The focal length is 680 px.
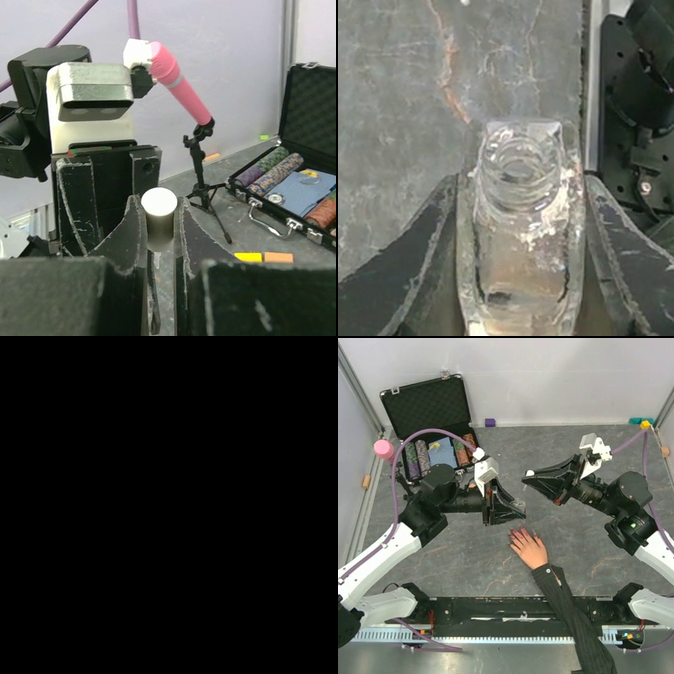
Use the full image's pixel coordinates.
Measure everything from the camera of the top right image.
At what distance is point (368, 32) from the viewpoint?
54.9 cm

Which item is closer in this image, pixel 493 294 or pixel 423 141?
pixel 493 294

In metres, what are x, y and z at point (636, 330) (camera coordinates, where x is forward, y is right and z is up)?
(0.074, 0.014, -0.017)

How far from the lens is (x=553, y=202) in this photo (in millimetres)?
113

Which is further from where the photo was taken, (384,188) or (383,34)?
(383,34)

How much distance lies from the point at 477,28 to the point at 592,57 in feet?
0.348

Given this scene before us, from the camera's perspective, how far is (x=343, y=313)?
8.1 cm

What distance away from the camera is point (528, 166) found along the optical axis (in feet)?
0.382

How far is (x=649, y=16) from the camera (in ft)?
1.569

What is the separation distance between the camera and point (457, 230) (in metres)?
0.117

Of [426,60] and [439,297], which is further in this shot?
[426,60]

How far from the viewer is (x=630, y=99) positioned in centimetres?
54.7

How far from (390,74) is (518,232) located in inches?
17.31

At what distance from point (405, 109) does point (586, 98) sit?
158 millimetres

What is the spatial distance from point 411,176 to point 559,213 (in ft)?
1.278

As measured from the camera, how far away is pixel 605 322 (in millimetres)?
91

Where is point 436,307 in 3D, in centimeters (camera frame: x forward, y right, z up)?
(8.6, -0.8, -1.7)
